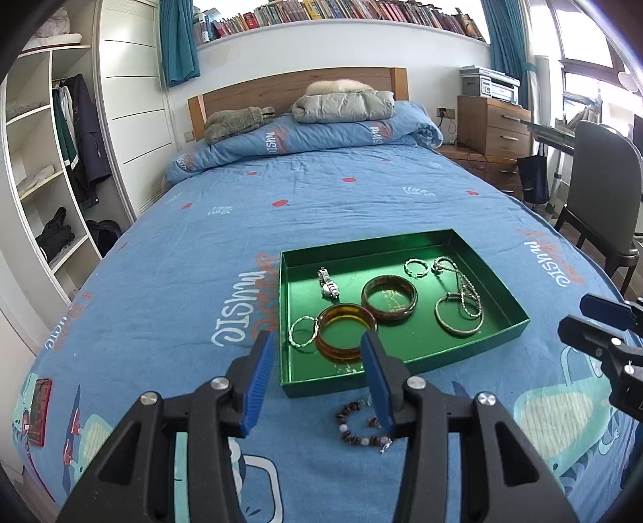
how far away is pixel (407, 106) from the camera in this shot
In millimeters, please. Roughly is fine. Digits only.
1190
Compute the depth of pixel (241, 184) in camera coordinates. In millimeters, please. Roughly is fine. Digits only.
840
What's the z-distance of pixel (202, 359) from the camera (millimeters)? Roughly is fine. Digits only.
274
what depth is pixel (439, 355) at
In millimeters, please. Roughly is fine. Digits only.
212
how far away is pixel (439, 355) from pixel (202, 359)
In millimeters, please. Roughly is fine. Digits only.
274
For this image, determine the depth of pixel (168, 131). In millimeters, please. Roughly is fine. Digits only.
1419
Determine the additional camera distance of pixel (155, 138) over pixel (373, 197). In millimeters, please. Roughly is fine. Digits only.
659
